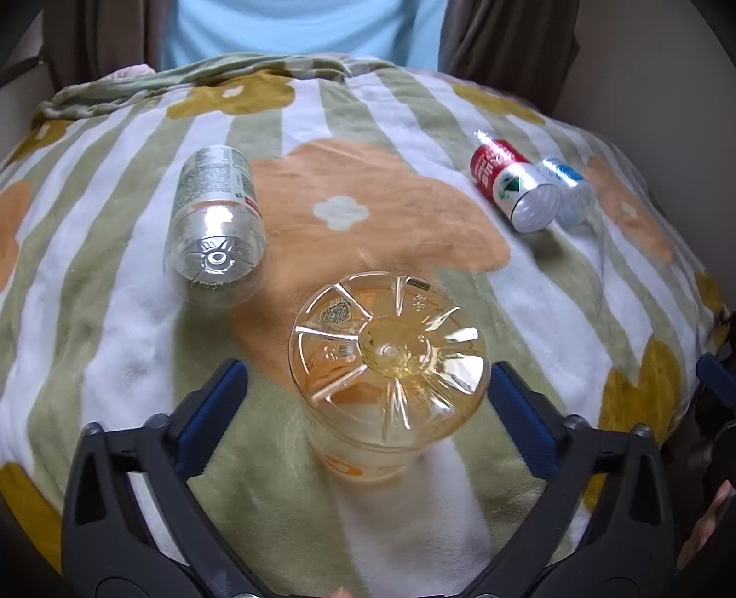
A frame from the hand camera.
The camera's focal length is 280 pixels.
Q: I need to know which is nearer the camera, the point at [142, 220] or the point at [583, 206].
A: The point at [142, 220].
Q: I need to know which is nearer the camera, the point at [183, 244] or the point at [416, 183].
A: The point at [183, 244].
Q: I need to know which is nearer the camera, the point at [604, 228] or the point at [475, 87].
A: The point at [604, 228].
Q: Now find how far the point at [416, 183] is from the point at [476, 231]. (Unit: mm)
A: 79 millimeters.
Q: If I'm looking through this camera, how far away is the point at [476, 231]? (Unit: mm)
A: 232 millimeters.
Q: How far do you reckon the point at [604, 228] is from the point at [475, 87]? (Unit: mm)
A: 758 millimeters.
